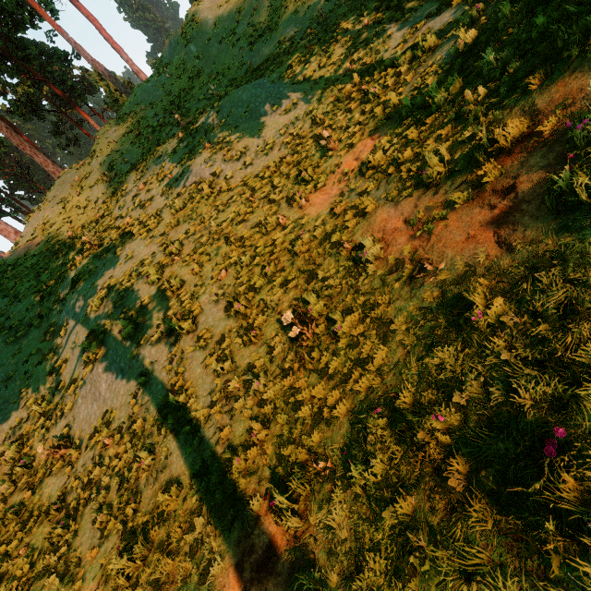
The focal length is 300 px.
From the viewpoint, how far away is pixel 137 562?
488 cm

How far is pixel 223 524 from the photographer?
443cm

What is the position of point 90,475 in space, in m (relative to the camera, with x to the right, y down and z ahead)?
(-5.07, 4.43, 7.29)

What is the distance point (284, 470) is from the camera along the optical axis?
4.26 m

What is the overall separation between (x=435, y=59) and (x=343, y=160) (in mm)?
3709

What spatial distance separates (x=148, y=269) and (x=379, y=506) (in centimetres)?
920

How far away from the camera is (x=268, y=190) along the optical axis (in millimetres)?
10359

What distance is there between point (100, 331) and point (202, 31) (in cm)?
2482

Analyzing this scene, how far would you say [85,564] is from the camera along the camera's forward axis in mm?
5863

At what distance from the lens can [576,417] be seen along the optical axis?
221cm

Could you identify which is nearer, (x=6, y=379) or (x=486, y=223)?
(x=486, y=223)

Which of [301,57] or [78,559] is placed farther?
[301,57]

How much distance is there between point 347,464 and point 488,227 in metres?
3.45

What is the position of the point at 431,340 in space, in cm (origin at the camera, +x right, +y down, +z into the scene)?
(168, 55, 365)

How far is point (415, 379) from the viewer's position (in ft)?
11.7

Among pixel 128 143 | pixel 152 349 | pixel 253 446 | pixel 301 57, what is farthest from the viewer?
pixel 128 143

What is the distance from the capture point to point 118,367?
8.63 m

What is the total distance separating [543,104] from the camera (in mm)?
3914

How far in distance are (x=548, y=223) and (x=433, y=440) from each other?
2544 mm

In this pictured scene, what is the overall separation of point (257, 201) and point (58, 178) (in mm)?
23042

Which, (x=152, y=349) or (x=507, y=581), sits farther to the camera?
(x=152, y=349)

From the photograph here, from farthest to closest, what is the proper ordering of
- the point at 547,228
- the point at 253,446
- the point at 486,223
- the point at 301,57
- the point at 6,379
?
1. the point at 301,57
2. the point at 6,379
3. the point at 253,446
4. the point at 486,223
5. the point at 547,228

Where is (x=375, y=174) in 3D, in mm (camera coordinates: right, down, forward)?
(1932, -2915, 7148)
